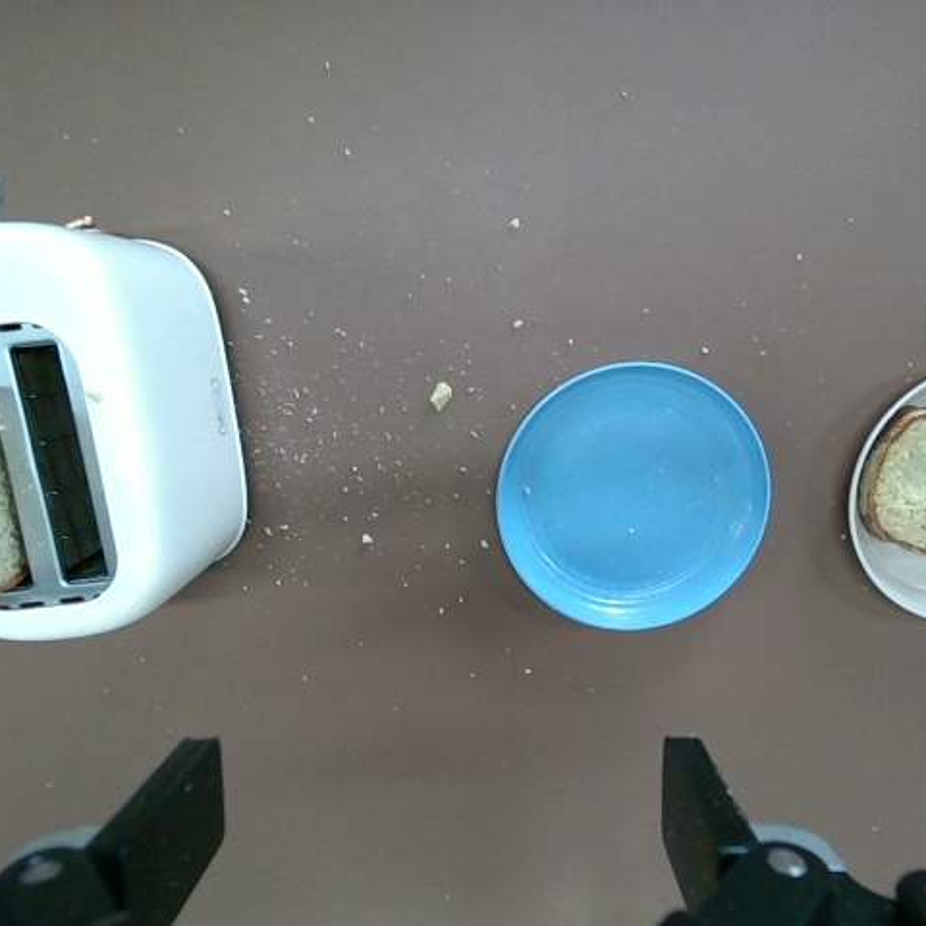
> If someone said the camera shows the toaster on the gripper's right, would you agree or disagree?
disagree
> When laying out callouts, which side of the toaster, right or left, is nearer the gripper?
right
